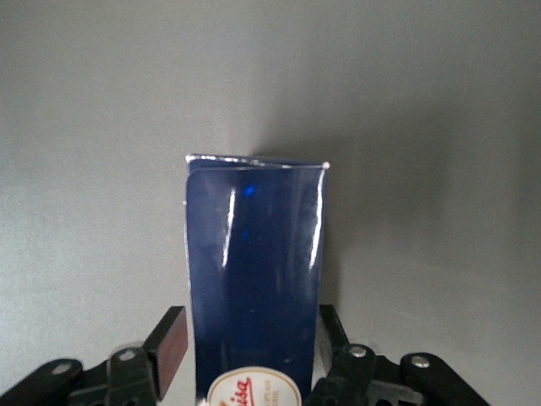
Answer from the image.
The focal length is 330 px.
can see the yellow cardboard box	NO.
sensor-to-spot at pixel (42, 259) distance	23 cm.
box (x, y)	(253, 246)
